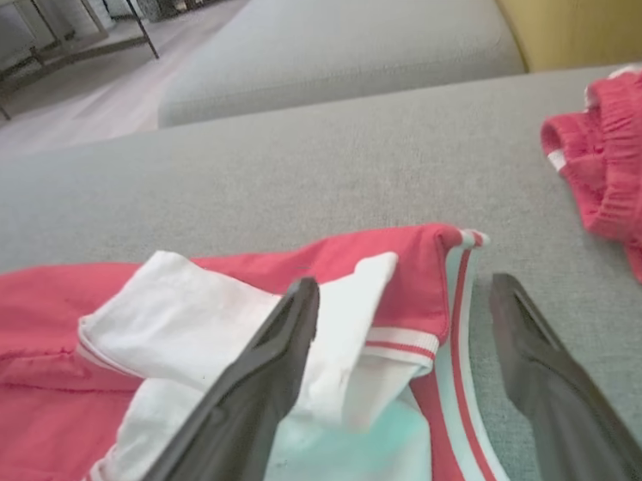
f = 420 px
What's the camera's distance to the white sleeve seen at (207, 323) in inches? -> 7.4
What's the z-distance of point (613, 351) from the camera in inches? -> 6.1
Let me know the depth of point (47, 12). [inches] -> 107.4
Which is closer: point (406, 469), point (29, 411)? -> point (406, 469)
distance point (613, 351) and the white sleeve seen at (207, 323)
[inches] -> 6.7
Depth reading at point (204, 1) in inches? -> 122.4
